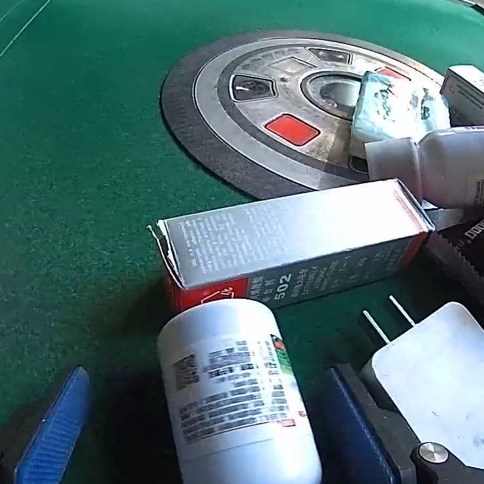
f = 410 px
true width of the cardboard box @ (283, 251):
0.035 m
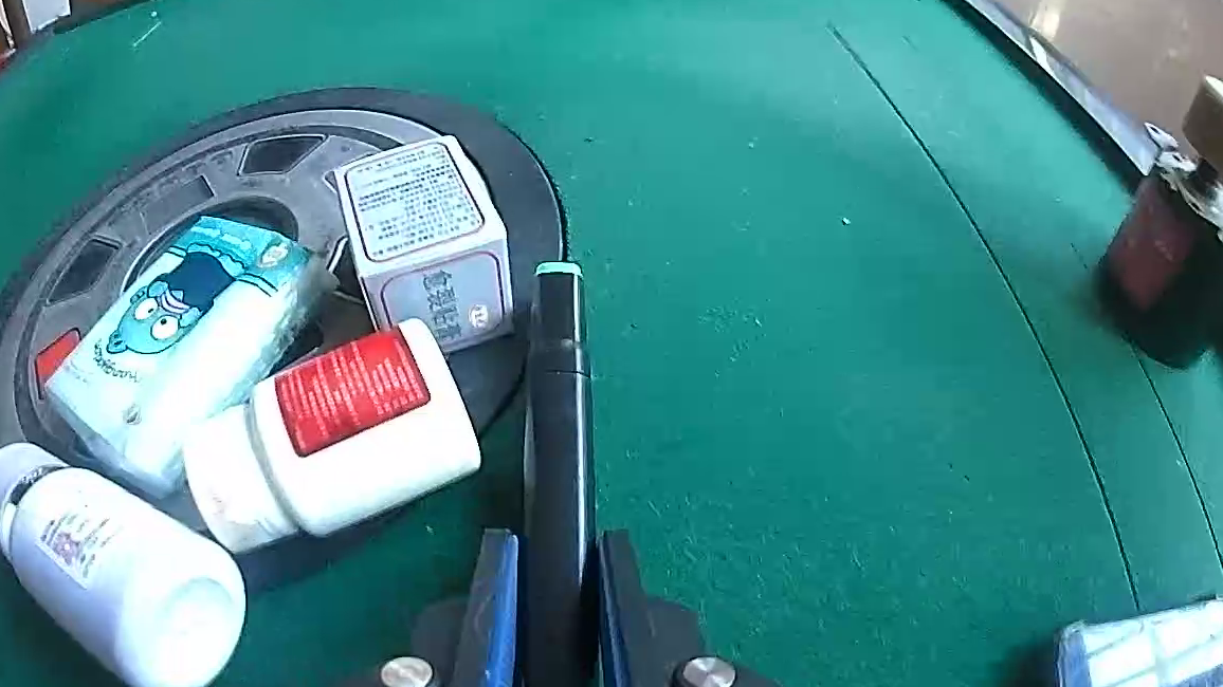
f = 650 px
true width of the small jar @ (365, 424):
0.035 m
